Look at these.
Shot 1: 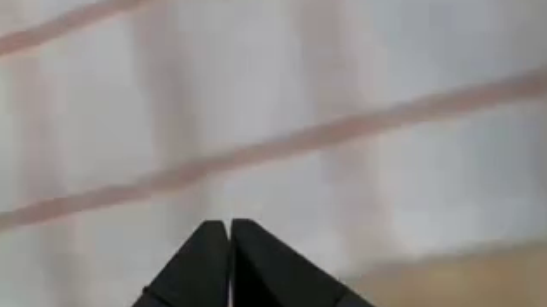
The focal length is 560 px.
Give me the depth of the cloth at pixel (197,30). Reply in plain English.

It's roughly 0.187 meters from the lens.

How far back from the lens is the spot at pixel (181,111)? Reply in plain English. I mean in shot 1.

Looks like 0.192 meters.

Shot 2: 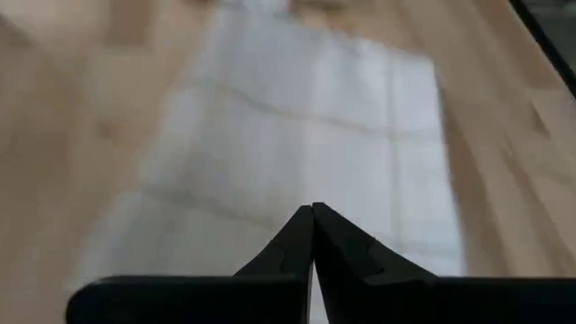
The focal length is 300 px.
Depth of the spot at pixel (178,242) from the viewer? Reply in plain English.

It's 0.196 meters away.

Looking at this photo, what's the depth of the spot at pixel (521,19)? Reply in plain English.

I'd estimate 0.358 meters.

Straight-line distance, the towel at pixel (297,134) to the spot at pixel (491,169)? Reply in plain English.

Just about 0.169 meters.

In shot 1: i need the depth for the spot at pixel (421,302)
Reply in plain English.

Around 0.190 meters.

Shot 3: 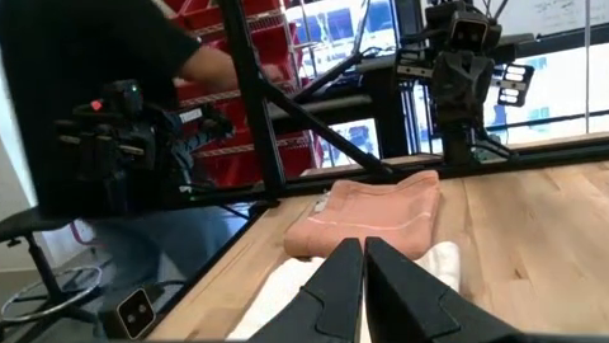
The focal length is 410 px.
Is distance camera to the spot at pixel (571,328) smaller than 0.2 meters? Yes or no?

No.

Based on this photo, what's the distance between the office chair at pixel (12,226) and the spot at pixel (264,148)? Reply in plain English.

approx 1.472 meters

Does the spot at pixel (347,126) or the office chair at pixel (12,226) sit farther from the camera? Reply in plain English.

It would be the office chair at pixel (12,226).

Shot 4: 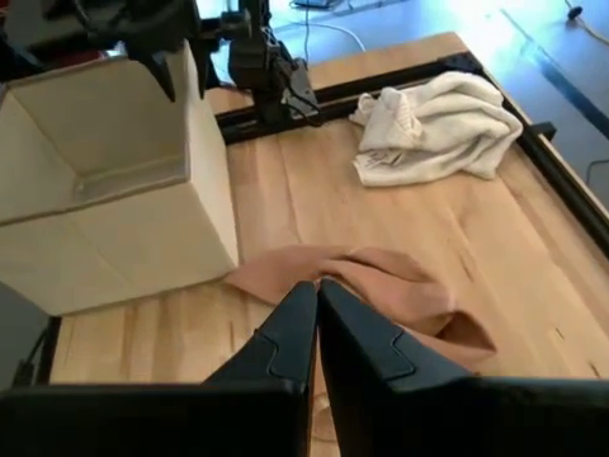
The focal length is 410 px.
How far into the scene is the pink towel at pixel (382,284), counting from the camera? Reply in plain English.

Depth: 0.482 meters.

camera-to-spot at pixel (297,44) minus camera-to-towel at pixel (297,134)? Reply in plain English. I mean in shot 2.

The spot at pixel (297,44) sits 0.050 meters further back.

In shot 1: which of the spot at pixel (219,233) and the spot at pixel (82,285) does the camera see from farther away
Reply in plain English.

The spot at pixel (82,285) is more distant.

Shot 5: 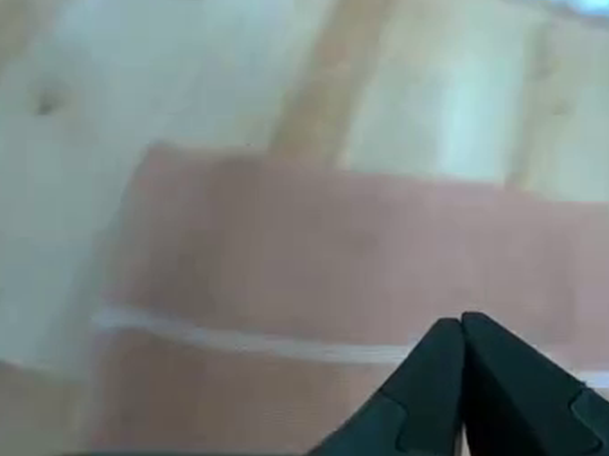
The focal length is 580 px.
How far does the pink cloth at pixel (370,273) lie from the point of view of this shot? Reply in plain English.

Its depth is about 0.228 meters.

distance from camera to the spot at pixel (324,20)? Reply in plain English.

It's about 0.302 meters away.

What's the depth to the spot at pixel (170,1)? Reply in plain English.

Estimated at 0.288 meters.

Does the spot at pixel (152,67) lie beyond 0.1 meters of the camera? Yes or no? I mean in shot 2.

Yes.

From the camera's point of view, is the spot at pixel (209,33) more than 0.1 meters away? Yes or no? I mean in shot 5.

Yes.

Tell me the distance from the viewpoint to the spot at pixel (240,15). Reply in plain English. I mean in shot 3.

Roughly 0.741 meters from the viewpoint.

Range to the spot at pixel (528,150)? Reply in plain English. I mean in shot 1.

It's roughly 0.180 meters from the lens.

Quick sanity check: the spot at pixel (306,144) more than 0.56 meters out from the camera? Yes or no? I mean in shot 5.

No.

